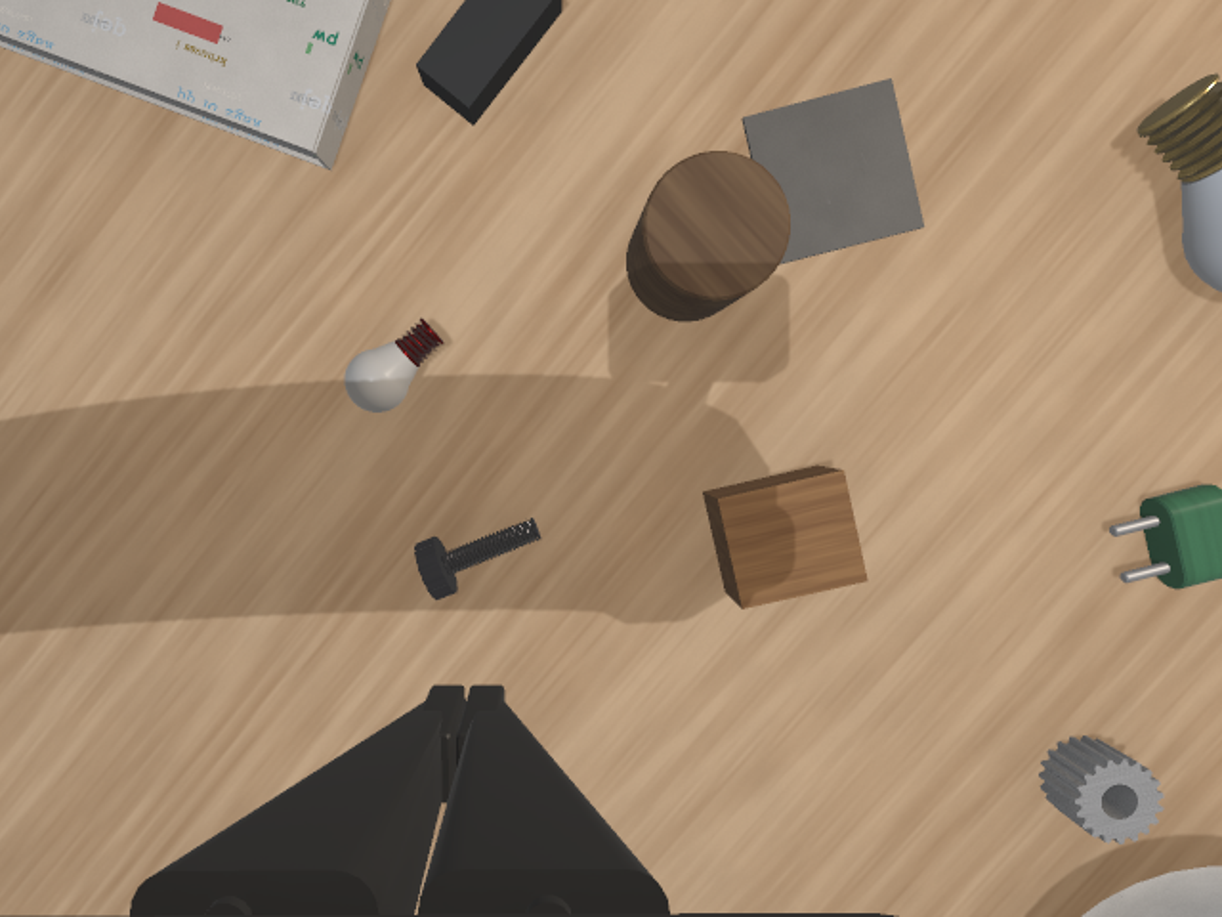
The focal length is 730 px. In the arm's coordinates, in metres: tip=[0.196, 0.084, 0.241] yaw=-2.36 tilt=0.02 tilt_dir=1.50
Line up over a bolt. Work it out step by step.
Bolt: at (449, 562)
Where the gripper would land: (507, 575)
Offset right in the picture ≈ -0.021 m
Offset up in the picture ≈ 0.008 m
Picture right, in the arm's axes = (cos(yaw), sin(yaw)) = (cos(-2.36), sin(-2.36)) = (-0.710, -0.704)
Picture up, in the arm's axes = (-sin(yaw), cos(yaw)) = (0.704, -0.710)
Move = offset right · picture right + offset up · picture up = -0.021 · (-0.710, -0.704) + 0.008 · (0.704, -0.710) = (0.021, 0.009) m
Target = tip + move = (0.196, 0.084) + (0.021, 0.009) = (0.217, 0.093) m
Distance to move = √(0.021² + 0.009²) = 0.023 m
Lined up to begin with (within 0.02 m)? 0.023 ≥ 0.02, so no
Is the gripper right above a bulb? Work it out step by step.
Bulb: at (388, 369)
Where the gripper would land: (507, 575)
Offset right in the picture ≈ -0.042 m
Offset up in the picture ≈ 0.084 m
Picture right, in the arm's axes = (cos(yaw), sin(yaw)) = (cos(-2.36), sin(-2.36)) = (-0.710, -0.704)
Picture up, in the arm's axes = (-sin(yaw), cos(yaw)) = (0.704, -0.710)
Move = offset right · picture right + offset up · picture up = -0.042 · (-0.710, -0.704) + 0.084 · (0.704, -0.710) = (0.089, -0.030) m
Target = tip + move = (0.196, 0.084) + (0.089, -0.030) = (0.285, 0.054) m
Distance to move = √(0.089² + (-0.030)²) = 0.094 m
Lined up (within 0.02 m)? 0.094 ≥ 0.02, so no
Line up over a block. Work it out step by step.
Block: at (785, 535)
Where the gripper would land: (507, 575)
Offset right in the picture ≈ 0.105 m
Offset up in the picture ≈ 0.019 m
Picture right, in the arm's axes = (cos(yaw), sin(yaw)) = (cos(-2.36), sin(-2.36)) = (-0.710, -0.704)
Picture up, in the arm's axes = (-sin(yaw), cos(yaw)) = (0.704, -0.710)
Move = offset right · picture right + offset up · picture up = 0.105 · (-0.710, -0.704) + 0.019 · (0.704, -0.710) = (-0.061, -0.087) m
Target = tip + move = (0.196, 0.084) + (-0.061, -0.087) = (0.135, -0.003) m
Distance to move = √((-0.061)² + (-0.087)²) = 0.106 m
Lined up to begin with (within 0.02 m)? 0.106 ≥ 0.02, so no
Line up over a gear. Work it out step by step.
Gear: at (1085, 782)
Where the gripper would land: (507, 575)
Offset right in the picture ≈ 0.222 m
Offset up in the picture ≈ -0.078 m
Picture right, in the arm's axes = (cos(yaw), sin(yaw)) = (cos(-2.36), sin(-2.36)) = (-0.710, -0.704)
Picture up, in the arm's axes = (-sin(yaw), cos(yaw)) = (0.704, -0.710)
Move = offset right · picture right + offset up · picture up = 0.222 · (-0.710, -0.704) + (-0.078) · (0.704, -0.710) = (-0.213, -0.101) m
Target = tip + move = (0.196, 0.084) + (-0.213, -0.101) = (-0.017, -0.017) m
Distance to move = √((-0.213)² + (-0.101)²) = 0.236 m
Lined up to begin with (within 0.02 m)? 0.236 ≥ 0.02, so no
